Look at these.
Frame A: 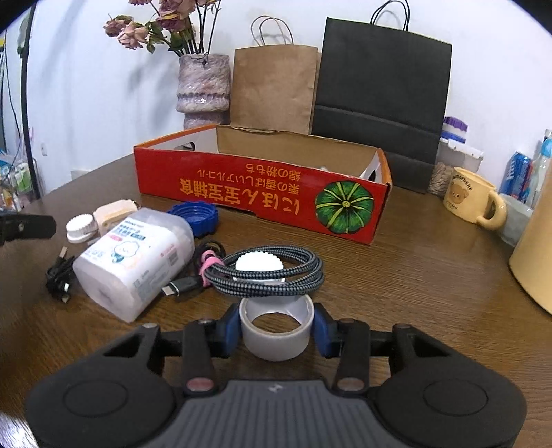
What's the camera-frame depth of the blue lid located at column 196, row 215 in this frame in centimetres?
Roughly 26.0 cm from the viewpoint.
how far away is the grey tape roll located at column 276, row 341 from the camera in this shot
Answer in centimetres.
Depth: 11.8 cm.
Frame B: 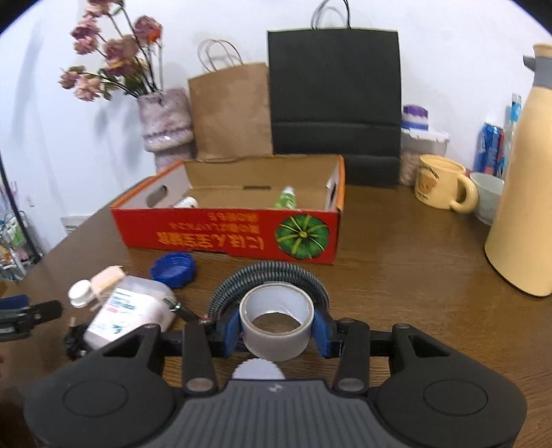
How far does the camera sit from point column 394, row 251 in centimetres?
I'd estimate 30.6 cm.
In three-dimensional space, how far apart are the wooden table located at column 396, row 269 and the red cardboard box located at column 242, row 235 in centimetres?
approx 18.7 cm
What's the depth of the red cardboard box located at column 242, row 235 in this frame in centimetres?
Roughly 29.5 cm.
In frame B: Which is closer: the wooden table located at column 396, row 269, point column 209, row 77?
Should be the wooden table located at column 396, row 269.
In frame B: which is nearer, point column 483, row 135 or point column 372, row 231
The closer one is point column 372, row 231.
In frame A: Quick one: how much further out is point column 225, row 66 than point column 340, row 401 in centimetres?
Around 42.7 cm, I think.
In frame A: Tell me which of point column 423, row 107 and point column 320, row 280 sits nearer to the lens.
It's point column 320, row 280.
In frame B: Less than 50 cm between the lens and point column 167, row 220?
Yes
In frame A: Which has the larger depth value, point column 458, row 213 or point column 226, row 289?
Point column 458, row 213 is more distant.
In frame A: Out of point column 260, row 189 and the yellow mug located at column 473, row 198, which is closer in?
Point column 260, row 189 is closest.
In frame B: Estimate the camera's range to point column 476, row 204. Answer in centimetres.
Looks like 33.8 cm.
